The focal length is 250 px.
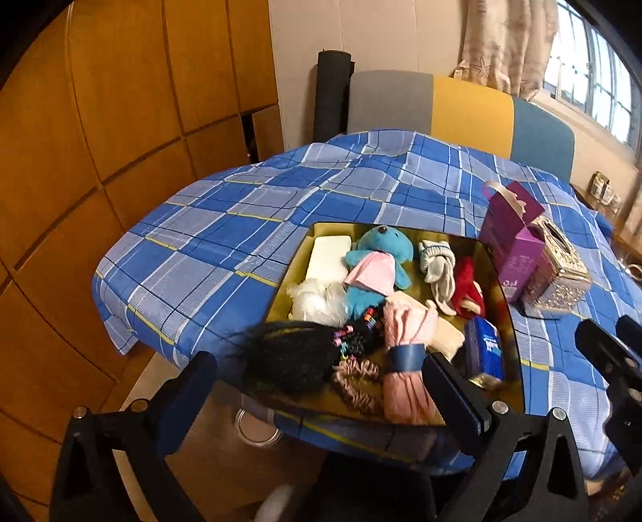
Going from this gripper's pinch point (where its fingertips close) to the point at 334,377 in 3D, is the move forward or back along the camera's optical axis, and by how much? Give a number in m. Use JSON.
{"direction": "forward", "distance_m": 0.102}

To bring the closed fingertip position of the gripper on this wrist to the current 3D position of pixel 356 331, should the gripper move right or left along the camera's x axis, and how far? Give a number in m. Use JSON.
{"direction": "right", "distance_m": 0.040}

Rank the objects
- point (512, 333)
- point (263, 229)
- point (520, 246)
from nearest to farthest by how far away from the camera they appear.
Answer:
point (512, 333)
point (520, 246)
point (263, 229)

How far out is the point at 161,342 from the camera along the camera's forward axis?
32.0cm

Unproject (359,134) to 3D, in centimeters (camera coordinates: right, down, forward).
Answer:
(15.5, -55.6, 81.6)

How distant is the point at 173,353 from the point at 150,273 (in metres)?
0.20

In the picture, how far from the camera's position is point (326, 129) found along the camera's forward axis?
1.07 meters

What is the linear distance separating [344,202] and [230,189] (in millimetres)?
348

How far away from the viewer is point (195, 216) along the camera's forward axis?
552 millimetres

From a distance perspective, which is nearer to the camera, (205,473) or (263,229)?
(263,229)

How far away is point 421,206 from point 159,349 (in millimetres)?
585

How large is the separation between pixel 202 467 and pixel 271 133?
62.22 inches

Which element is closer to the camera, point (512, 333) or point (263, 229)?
point (512, 333)

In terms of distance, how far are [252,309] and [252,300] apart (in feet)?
0.05

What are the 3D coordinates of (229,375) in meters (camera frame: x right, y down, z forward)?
(-0.107, 0.113, 0.267)

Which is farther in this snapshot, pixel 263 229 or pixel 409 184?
pixel 409 184

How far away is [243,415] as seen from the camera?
22.48 inches

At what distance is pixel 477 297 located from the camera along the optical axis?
0.27m

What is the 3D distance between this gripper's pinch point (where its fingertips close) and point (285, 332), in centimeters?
9.8

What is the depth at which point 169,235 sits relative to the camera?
1.645 feet

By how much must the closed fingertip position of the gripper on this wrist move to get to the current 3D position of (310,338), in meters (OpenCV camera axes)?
(-0.008, 0.019, 0.098)

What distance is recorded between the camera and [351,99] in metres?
0.90

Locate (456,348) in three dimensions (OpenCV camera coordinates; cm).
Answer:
(15.3, 7.5, 23.6)

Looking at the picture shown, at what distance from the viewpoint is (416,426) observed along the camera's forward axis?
0.562ft

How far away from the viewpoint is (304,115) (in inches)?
48.30

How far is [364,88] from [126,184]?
3.380 feet

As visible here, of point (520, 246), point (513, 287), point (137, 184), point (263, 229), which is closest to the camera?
point (520, 246)
